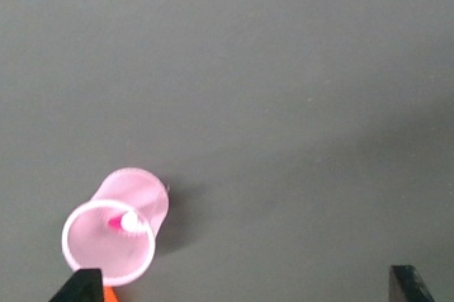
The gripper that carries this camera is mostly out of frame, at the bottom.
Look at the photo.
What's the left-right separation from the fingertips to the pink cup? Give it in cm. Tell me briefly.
Probably 14.4 centimetres left.
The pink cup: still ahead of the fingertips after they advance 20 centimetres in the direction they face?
Yes.
